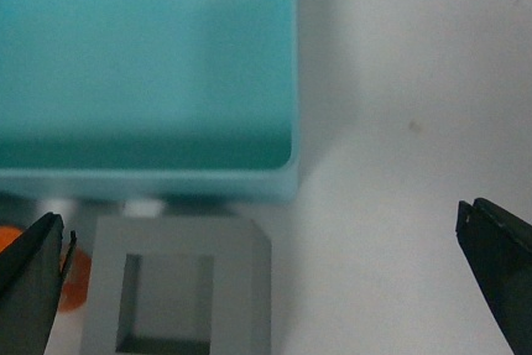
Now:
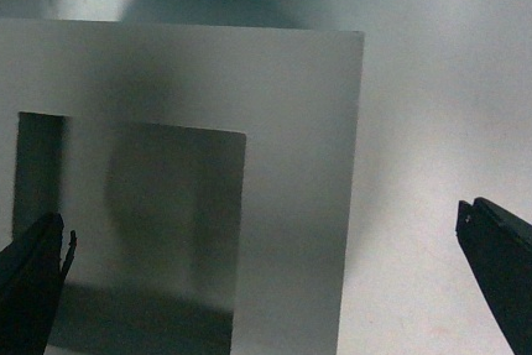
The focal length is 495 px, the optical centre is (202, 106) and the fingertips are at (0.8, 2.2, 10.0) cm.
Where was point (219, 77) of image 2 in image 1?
[203, 235]
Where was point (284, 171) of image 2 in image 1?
[229, 269]
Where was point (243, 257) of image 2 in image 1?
[214, 309]
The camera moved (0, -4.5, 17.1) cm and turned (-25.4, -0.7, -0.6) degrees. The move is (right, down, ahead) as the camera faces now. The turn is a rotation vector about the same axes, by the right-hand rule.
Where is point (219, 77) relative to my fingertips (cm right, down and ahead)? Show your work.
Match in image 1: (203, 235)
Lens distortion: small
With the camera's turn undone = (203, 235) rotated by (25.4, 0.7, 0.6) degrees = (209, 12)
Parallax in y = 12 − 77 = -65 px
Pixels from centre = 12 − 106 = -94 px
Depth = (focal length × move down − pixels from centre × move ahead) / parallax = (495 × (-4.5) − (-94) × 17.1) / (-65) = (-2227.5 − (-1607.4)) / (-65) = -620.1 / (-65) = 9.5 cm
Right of the camera = (x − centre x) × depth / focal length = (219 − 202) × 9.5 / 495 = 0.3 cm
Down from the camera = (y − centre y) × depth / focal length = (77 − 106) × 9.5 / 495 = -0.6 cm
Offset = (right, down, depth) − fingertips = (0.3, -0.6, 9.5) − (0.8, 2.2, 10.0) = (-0.5, -2.8, -0.5) cm
Between the fingers? no
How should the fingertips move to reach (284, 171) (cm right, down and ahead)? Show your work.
Match in image 1: (229, 269)
Lens distortion: small
With the camera's turn undone = (229, 269) rotated by (25.4, 0.7, 0.6) degrees = (233, 44)
Parallax in y = 44 − 171 = -127 px
Pixels from centre = 44 − 106 = -62 px
Depth = (focal length × move down − pixels from centre × move ahead) / parallax = (495 × (-4.5) − (-62) × 17.1) / (-127) = (-2227.5 − (-1060.2)) / (-127) = -1167.3 / (-127) = 9.2 cm
Right of the camera = (x − centre x) × depth / focal length = (284 − 202) × 9.2 / 495 = 1.5 cm
Down from the camera = (y − centre y) × depth / focal length = (171 − 106) × 9.2 / 495 = 1.2 cm
Offset = (right, down, depth) − fingertips = (1.5, 1.2, 9.2) − (0.8, 2.2, 10.0) = (0.7, -1.0, -0.8) cm
Between the fingers? maybe
